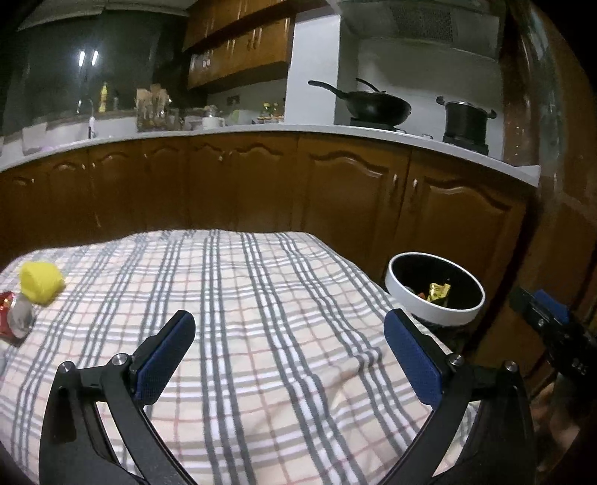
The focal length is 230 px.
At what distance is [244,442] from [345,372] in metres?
0.12

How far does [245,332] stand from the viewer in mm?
255

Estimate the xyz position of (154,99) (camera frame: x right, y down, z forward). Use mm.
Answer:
(-1025, -1127, 1292)

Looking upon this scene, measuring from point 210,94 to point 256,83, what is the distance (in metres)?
0.66

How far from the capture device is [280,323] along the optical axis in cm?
27.6

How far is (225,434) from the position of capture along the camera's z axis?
133 mm

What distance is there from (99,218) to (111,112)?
2.939ft

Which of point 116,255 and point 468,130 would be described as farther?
point 468,130

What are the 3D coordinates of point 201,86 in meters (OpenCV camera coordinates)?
(-0.763, -1.417, 1.583)

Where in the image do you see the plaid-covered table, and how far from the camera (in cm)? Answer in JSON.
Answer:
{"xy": [261, 298], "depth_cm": 31.5}

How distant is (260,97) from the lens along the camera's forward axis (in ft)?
5.11

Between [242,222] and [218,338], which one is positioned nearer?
[218,338]

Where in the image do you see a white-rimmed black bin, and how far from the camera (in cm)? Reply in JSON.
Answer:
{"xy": [434, 312], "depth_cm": 27.6}

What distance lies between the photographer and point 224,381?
0.620 ft

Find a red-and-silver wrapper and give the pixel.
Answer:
(9, 313)

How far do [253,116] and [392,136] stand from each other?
1.15m

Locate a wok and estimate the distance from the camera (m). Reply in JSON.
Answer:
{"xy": [373, 106], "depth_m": 0.799}

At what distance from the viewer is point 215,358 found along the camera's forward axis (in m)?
0.21

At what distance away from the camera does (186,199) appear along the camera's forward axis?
4.878 ft

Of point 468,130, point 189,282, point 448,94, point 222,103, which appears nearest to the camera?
point 189,282

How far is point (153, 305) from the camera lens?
27.0 centimetres

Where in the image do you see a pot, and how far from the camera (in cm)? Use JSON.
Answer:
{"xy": [466, 121], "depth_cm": 60.4}
